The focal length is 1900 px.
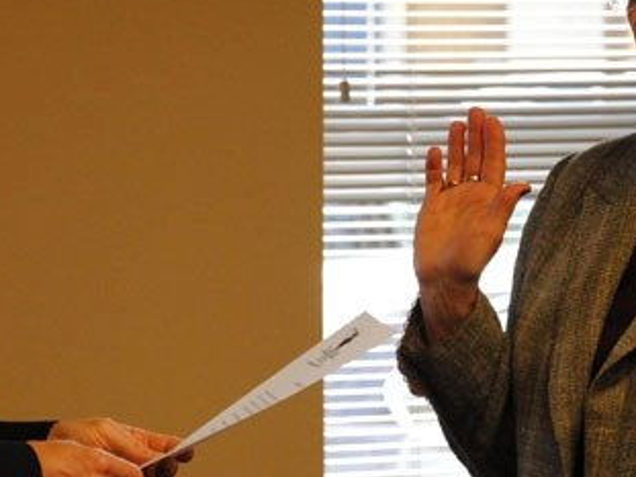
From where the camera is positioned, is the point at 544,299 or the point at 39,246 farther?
the point at 39,246

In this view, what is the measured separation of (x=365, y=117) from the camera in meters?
3.98

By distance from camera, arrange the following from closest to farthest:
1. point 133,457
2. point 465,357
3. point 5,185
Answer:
point 133,457 < point 465,357 < point 5,185

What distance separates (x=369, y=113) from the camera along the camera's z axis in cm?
398

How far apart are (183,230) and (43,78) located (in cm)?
40

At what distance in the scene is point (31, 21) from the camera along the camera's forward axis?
361cm

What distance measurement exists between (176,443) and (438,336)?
40cm

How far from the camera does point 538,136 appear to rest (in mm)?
4107

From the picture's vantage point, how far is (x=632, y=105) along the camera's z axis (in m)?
4.15

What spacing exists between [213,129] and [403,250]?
0.53m

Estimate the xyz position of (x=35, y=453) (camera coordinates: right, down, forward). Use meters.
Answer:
(-0.26, 0.20, 1.75)

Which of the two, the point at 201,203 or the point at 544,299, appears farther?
the point at 201,203

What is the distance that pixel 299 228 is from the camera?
378 cm

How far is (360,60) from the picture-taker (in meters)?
3.97

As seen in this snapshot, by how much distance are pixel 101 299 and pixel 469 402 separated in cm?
154

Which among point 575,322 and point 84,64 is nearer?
point 575,322

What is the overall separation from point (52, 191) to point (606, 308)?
1.72 meters

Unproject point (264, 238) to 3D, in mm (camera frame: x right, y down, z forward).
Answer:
(-105, 0, 3757)

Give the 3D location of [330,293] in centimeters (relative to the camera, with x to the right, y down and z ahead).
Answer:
(3, 11, 393)

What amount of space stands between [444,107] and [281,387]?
7.26 ft

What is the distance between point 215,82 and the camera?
3717 millimetres

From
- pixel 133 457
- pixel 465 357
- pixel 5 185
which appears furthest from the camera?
pixel 5 185

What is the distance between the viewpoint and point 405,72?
13.1 ft
